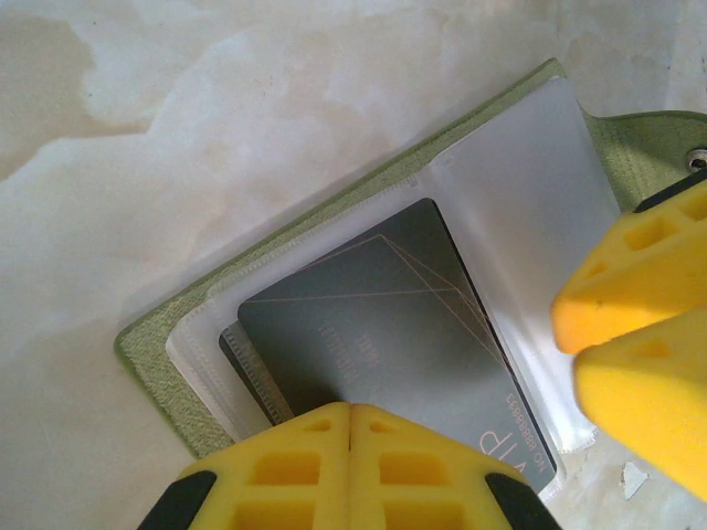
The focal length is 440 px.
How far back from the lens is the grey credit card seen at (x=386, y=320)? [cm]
10.2 cm.
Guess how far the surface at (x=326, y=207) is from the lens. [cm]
10.7 cm.
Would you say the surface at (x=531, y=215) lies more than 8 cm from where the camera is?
Yes.
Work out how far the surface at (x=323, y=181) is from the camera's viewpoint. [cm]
10.7 cm.
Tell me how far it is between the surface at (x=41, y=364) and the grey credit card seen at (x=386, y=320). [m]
0.069 m.
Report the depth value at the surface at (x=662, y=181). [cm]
15.3 cm.
